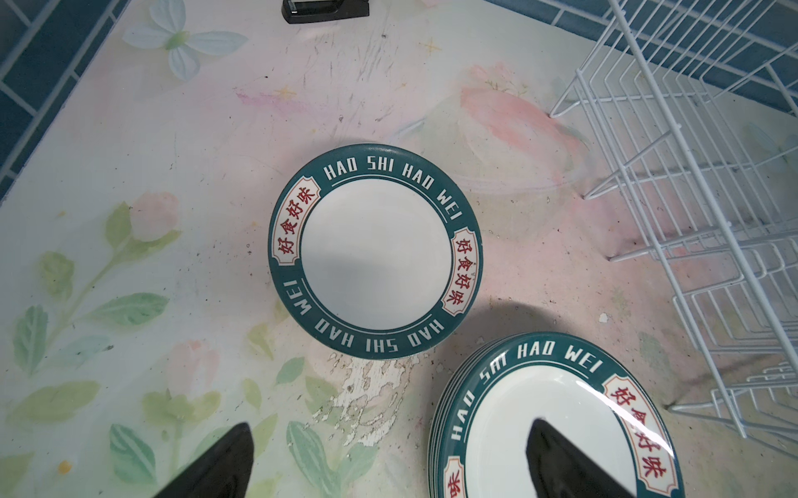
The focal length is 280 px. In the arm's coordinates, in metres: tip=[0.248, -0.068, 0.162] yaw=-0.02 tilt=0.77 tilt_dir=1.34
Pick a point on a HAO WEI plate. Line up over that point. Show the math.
HAO WEI plate: pixel (375, 241)
Where the gripper would land: (349, 390)
Offset right in the picture ~ 0.018 m
Offset up in the picture ~ 0.119 m
Picture right, in the arm's axes = (cos(yaw), sin(yaw)) = (cos(-0.02), sin(-0.02)) = (1.000, -0.020)
Picture up, in the arm's axes = (-sin(yaw), cos(yaw)) = (0.020, 1.000)
Move = offset right * picture right + offset up * picture up = 0.018 * (1.000, -0.020) + 0.119 * (0.020, 1.000) = (0.020, 0.119) m
New position = tip + move = (0.248, -0.068) + (0.020, 0.119) = (0.268, 0.051) m
Distance to move = sqrt(0.020**2 + 0.119**2) = 0.121 m
Already lined up (within 0.02 m)? 0.121 >= 0.02, so no
